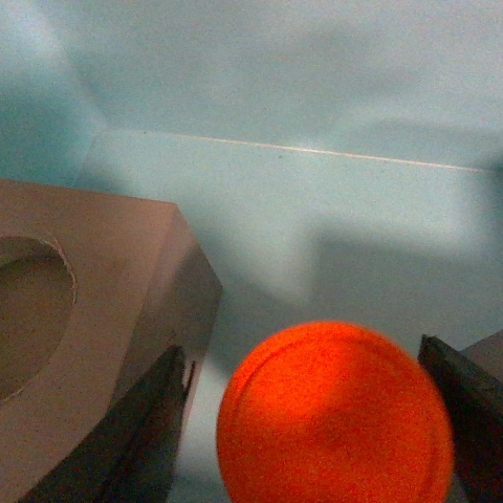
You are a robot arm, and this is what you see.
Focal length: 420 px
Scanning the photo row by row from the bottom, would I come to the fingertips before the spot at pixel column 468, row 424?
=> Nope.
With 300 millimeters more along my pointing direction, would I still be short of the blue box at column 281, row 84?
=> Nope.
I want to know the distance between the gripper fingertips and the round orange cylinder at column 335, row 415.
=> Around 23 millimeters.
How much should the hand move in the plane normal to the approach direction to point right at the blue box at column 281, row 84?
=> 7 millimeters right / 40 millimeters up.
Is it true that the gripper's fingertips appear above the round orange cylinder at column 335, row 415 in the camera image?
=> Yep.
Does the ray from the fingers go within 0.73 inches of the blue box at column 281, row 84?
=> Nope.
